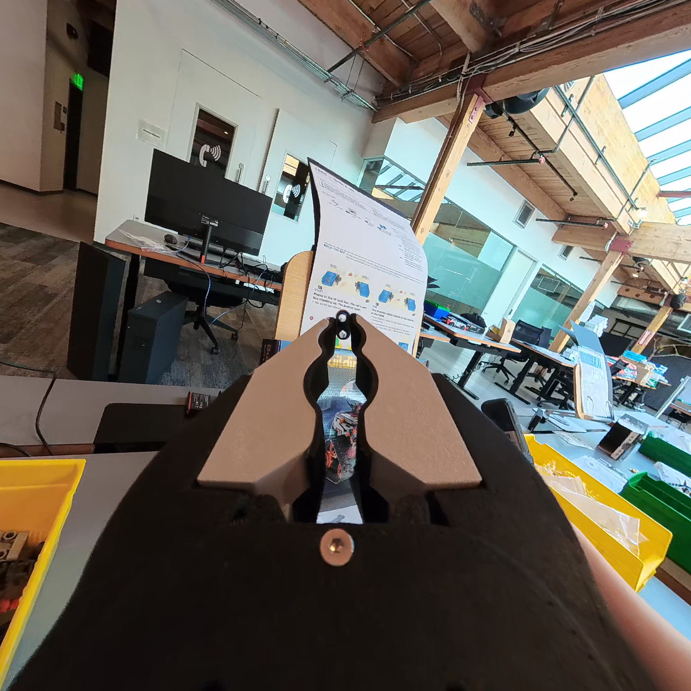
(1) What's the distance to the curved white instruction sheet at pixel column 364, row 261 from the camera position? Use a full sentence.
Solution: The camera is 21.5 inches from the curved white instruction sheet at pixel column 364, row 261.
(2) Camera-to-wooden stand at pixel column 295, row 295 range? Tell me briefly.
Solution: Around 18.9 inches.
(3) How far off is the surface at column 400, row 25 from the wooden stand at pixel column 295, row 295? Tell me briefly.
Solution: I'd say 173.2 inches.
(4) Between the yellow plastic bin at pixel column 35, row 497 and the surface at column 108, row 195, what's the distance? Tell me briefly.
Solution: The distance is about 173.7 inches.
(5) Is the yellow plastic bin at pixel column 35, row 497 out past 5 inches from the camera? (Y/N)
Solution: Y
